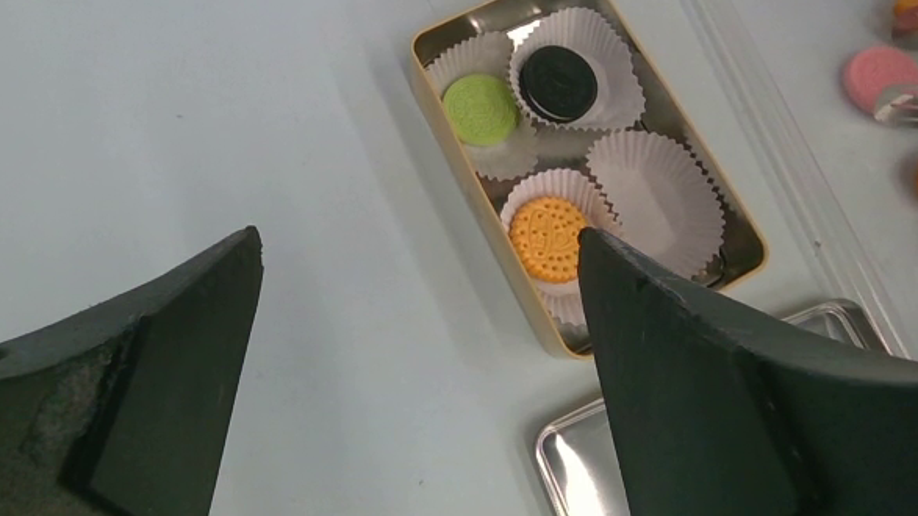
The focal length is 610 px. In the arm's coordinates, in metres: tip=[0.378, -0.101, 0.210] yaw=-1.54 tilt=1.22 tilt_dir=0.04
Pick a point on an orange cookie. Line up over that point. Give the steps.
Orange cookie: at (546, 227)
Where the gripper would land: (431, 325)
Gap right in the picture: about 0.063 m
Gap up in the picture: about 0.049 m
Picture right, in the arm's axes = (cos(yaw), sin(yaw)) = (cos(-1.54), sin(-1.54)) = (0.031, -1.000)
Picture up, in the arm's axes = (-sin(yaw), cos(yaw)) = (1.000, 0.031)
Move = gap right * picture right + gap up * picture up = 0.063 * (0.031, -1.000) + 0.049 * (1.000, 0.031) = (0.051, -0.061) m
Target = tip + move = (0.378, -0.101) + (0.051, -0.061) = (0.429, -0.162) m
Distance to move = sqrt(0.051^2 + (-0.061)^2) = 0.080 m
Lined up before the move (within 0.02 m)? 0.080 >= 0.02, so no
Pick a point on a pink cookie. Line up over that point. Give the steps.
Pink cookie: at (876, 68)
Where the gripper would land: (431, 325)
Gap right in the picture: about 0.273 m
Gap up in the picture: about 0.150 m
Picture right, in the arm's axes = (cos(yaw), sin(yaw)) = (cos(-1.54), sin(-1.54)) = (0.031, -1.000)
Picture up, in the arm's axes = (-sin(yaw), cos(yaw)) = (1.000, 0.031)
Move = gap right * picture right + gap up * picture up = 0.273 * (0.031, -1.000) + 0.150 * (1.000, 0.031) = (0.158, -0.268) m
Target = tip + move = (0.378, -0.101) + (0.158, -0.268) = (0.536, -0.369) m
Distance to move = sqrt(0.158^2 + (-0.268)^2) = 0.311 m
Lined up before the move (within 0.02 m)? 0.311 >= 0.02, so no
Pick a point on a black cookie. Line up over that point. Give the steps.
Black cookie: at (555, 75)
Where the gripper would land: (431, 325)
Gap right in the picture: about 0.073 m
Gap up in the picture: about 0.138 m
Picture right, in the arm's axes = (cos(yaw), sin(yaw)) = (cos(-1.54), sin(-1.54)) = (0.031, -1.000)
Picture up, in the arm's axes = (-sin(yaw), cos(yaw)) = (1.000, 0.031)
Move = gap right * picture right + gap up * picture up = 0.073 * (0.031, -1.000) + 0.138 * (1.000, 0.031) = (0.140, -0.069) m
Target = tip + move = (0.378, -0.101) + (0.140, -0.069) = (0.518, -0.170) m
Distance to move = sqrt(0.140^2 + (-0.069)^2) = 0.156 m
Lined up before the move (within 0.02 m)? 0.156 >= 0.02, so no
